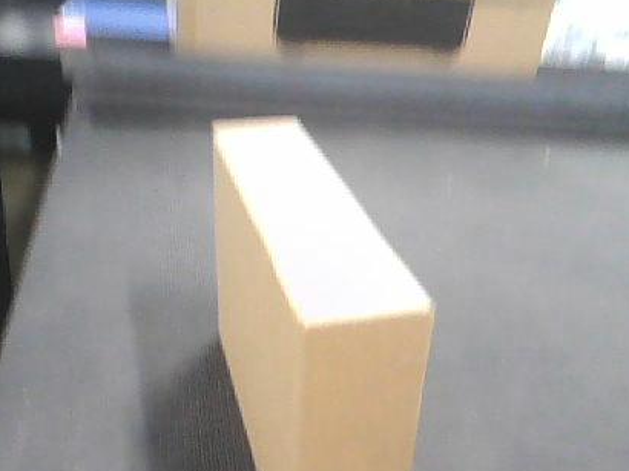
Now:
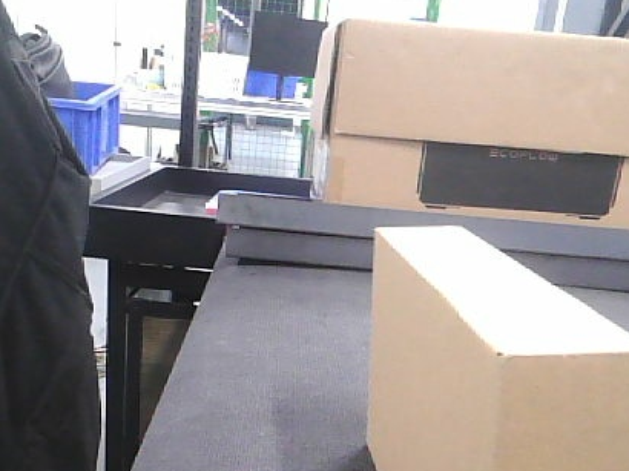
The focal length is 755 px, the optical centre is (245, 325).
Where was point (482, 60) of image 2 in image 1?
out of view
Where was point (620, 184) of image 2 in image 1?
[471, 24]
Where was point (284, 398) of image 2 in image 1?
[140, 288]
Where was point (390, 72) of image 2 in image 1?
out of view
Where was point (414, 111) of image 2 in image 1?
out of view
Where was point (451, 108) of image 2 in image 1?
out of view
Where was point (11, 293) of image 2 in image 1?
out of view
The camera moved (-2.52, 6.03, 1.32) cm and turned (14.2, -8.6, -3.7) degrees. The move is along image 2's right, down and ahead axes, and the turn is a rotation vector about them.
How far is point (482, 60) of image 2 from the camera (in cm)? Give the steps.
Same point in image 1: out of view, so can't triangulate
Depth ≈ 88.9 cm
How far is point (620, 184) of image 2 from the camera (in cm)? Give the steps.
Same point in image 1: (471, 24)
Lens distortion: small
With the camera's turn undone = (471, 24) rotated by (-14.2, 8.6, 3.7) degrees = (596, 233)
Shift in y = 233 - 184 = 49 px
Pixels from centre = 233 - 325 = -92 px
Depth = (focal length · move down - pixels from centre · move ahead) / shift = (755 · 6.03 - (-92) · 1.32) / 49 = (4552.65 - (-121.44)) / 49 = 4674.09 / 49 = 95.4 cm
